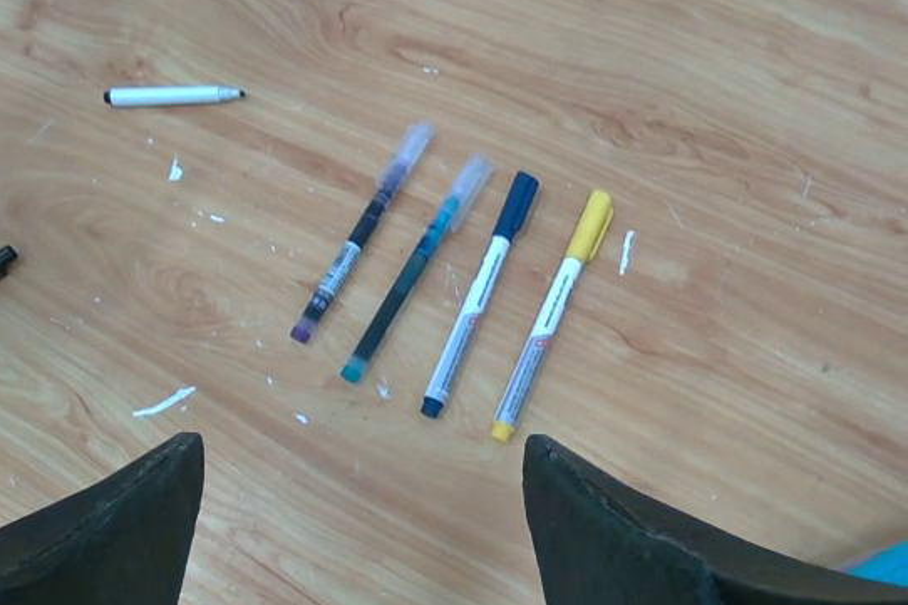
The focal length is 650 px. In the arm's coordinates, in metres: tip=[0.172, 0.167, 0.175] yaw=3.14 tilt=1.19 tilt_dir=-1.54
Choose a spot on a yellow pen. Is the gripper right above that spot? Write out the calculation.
Yellow pen: pixel (597, 215)
Where the gripper would land: (379, 518)
Gap right in the picture ~ 0.113 m
Gap up in the picture ~ 0.149 m
Picture right, in the arm's axes = (cos(yaw), sin(yaw)) = (cos(3.14), sin(3.14)) = (-1.000, 0.002)
Picture up, in the arm's axes = (-sin(yaw), cos(yaw)) = (-0.002, -1.000)
Move = gap right * picture right + gap up * picture up = 0.113 * (-1.000, 0.002) + 0.149 * (-0.002, -1.000) = (-0.113, -0.149) m
Goal = tip + move = (0.172, 0.167) + (-0.113, -0.149) = (0.059, 0.018) m
Distance to move = sqrt((-0.113)**2 + (-0.149)**2) = 0.187 m
Lined up (within 0.02 m)? 0.187 >= 0.02, so no
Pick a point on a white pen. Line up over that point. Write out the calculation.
White pen: pixel (131, 94)
Where the gripper would land: (379, 518)
Gap right in the picture ~ -0.145 m
Gap up in the picture ~ 0.245 m
Picture right, in the arm's axes = (cos(yaw), sin(yaw)) = (cos(3.14), sin(3.14)) = (-1.000, 0.002)
Picture up, in the arm's axes = (-sin(yaw), cos(yaw)) = (-0.002, -1.000)
Move = gap right * picture right + gap up * picture up = -0.145 * (-1.000, 0.002) + 0.245 * (-0.002, -1.000) = (0.145, -0.245) m
Goal = tip + move = (0.172, 0.167) + (0.145, -0.245) = (0.317, -0.078) m
Distance to move = sqrt(0.145**2 + (-0.245)**2) = 0.285 m
Lined up to begin with (within 0.02 m)? 0.285 >= 0.02, so no
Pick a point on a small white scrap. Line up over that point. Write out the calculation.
Small white scrap: pixel (183, 392)
Where the gripper would land: (379, 518)
Gap right in the picture ~ -0.099 m
Gap up in the picture ~ 0.063 m
Picture right, in the arm's axes = (cos(yaw), sin(yaw)) = (cos(3.14), sin(3.14)) = (-1.000, 0.002)
Picture up, in the arm's axes = (-sin(yaw), cos(yaw)) = (-0.002, -1.000)
Move = gap right * picture right + gap up * picture up = -0.099 * (-1.000, 0.002) + 0.063 * (-0.002, -1.000) = (0.099, -0.063) m
Goal = tip + move = (0.172, 0.167) + (0.099, -0.063) = (0.271, 0.104) m
Distance to move = sqrt(0.099**2 + (-0.063)**2) = 0.117 m
Lined up to begin with (within 0.02 m)? 0.117 >= 0.02, so no
